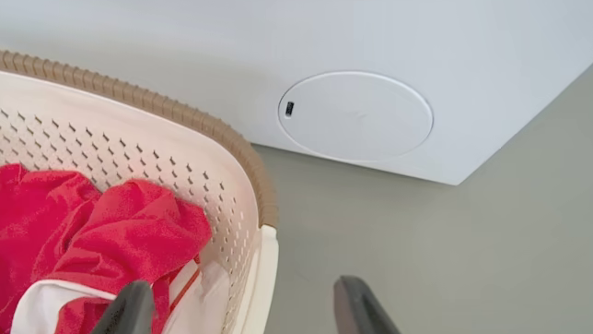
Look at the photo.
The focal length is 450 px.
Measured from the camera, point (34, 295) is 9.7 inches away.
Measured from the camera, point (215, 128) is 10.7 inches away.
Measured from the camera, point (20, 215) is 13.4 inches away.
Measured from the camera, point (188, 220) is 12.3 inches away.
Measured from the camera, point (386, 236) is 16.1 inches away.
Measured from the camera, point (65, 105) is 11.7 inches away.
